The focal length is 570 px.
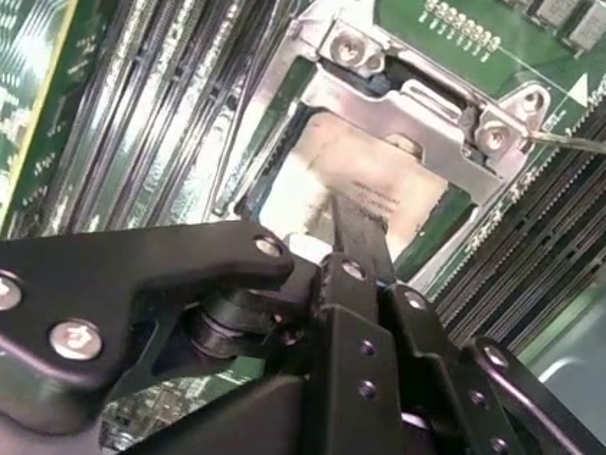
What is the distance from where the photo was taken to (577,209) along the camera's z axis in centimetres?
17.0

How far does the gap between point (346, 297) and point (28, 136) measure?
0.078m

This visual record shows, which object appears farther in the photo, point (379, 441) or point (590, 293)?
point (590, 293)

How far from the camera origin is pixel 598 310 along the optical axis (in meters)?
0.186

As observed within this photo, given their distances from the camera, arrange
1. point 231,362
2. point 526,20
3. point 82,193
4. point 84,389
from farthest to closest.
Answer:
point 82,193
point 526,20
point 231,362
point 84,389

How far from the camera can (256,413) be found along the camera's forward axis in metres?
0.079

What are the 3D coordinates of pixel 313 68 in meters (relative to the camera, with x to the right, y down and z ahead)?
(0.003, -0.041, 0.149)

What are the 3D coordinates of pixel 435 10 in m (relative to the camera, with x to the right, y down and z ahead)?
(0.033, -0.054, 0.146)

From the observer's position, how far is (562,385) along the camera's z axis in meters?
0.186

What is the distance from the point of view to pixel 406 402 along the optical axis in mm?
106

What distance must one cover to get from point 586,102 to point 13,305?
0.150 metres

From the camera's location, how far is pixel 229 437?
73 millimetres

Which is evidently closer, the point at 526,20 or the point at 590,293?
the point at 526,20

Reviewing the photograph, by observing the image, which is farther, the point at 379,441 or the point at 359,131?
the point at 359,131

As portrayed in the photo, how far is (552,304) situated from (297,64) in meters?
0.114

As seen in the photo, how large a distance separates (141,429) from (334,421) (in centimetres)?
16.5

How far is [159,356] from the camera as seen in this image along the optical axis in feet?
0.341

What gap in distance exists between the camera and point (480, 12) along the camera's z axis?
5.77 inches

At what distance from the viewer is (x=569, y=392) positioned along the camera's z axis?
183mm

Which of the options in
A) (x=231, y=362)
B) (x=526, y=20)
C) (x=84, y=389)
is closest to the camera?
(x=84, y=389)

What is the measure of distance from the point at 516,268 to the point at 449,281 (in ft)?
0.069

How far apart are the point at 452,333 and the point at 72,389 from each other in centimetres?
14.9

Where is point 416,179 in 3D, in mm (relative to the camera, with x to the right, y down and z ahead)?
(32, -13, 159)
